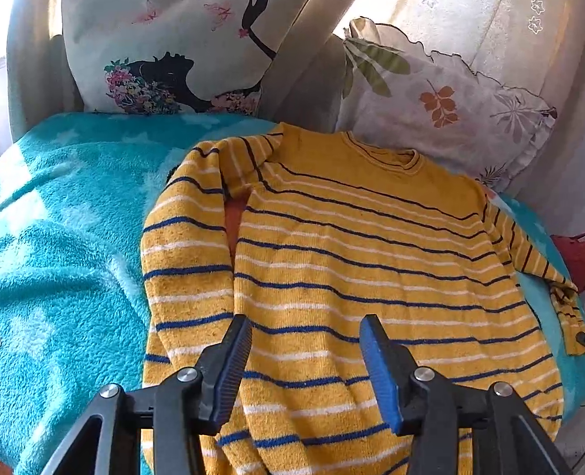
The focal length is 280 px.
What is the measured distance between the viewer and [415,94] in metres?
0.379

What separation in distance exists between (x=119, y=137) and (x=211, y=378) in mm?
411

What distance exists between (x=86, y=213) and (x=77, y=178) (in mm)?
74

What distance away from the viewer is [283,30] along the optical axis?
298 millimetres

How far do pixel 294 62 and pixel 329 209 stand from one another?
0.280 metres

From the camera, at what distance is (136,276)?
0.222 meters

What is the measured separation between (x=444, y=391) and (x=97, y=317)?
247 mm

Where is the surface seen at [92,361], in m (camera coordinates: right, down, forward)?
(-0.163, 0.097, 0.162)

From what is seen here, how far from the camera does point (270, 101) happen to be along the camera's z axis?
1.557ft

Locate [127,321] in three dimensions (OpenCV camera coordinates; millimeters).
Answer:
(-140, 68, 194)

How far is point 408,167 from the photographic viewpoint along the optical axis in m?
0.437

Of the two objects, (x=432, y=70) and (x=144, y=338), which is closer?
(x=144, y=338)

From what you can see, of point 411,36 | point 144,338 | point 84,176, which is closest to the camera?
point 144,338

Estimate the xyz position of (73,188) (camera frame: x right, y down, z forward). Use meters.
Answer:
(-0.276, -0.064, 0.262)

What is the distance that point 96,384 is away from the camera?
15.1 cm

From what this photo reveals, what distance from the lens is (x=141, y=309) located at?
7.97 inches

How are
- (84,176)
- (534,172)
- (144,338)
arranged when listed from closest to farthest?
(144,338)
(84,176)
(534,172)

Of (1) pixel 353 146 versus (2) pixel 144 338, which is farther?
(1) pixel 353 146

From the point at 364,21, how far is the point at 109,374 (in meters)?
0.534

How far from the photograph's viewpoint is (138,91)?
343mm

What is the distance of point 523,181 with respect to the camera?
499mm

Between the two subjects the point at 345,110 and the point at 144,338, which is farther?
the point at 345,110

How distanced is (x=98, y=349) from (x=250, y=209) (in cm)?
20.6
